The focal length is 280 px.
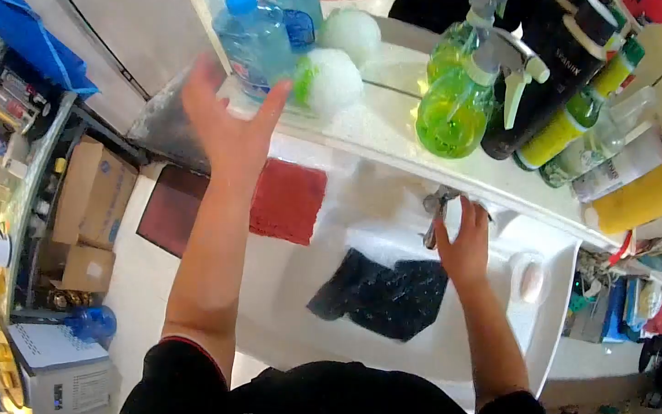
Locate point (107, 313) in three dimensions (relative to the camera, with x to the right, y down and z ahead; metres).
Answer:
(-1.397, 0.697, 1.271)

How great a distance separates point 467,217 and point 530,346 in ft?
1.37

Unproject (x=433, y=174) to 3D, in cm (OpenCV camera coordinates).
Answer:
(13.4, -4.1, 34.9)

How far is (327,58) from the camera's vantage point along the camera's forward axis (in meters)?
0.28

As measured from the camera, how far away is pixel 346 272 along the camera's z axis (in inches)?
26.18

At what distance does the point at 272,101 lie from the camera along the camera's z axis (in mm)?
244

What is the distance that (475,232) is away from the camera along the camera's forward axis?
15.20 inches

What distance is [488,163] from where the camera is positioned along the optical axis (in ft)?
1.07

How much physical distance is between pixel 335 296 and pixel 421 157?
1.382 feet

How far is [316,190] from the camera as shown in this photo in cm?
56.8

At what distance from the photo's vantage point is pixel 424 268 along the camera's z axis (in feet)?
2.20

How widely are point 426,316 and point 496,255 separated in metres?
0.22

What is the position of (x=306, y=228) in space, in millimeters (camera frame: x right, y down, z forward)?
(-48, 43, 559)

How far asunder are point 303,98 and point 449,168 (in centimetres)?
20.0

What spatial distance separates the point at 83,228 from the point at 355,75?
1780 millimetres

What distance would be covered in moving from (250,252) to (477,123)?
450 millimetres

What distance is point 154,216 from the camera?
59.63 inches

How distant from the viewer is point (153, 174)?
1.50m
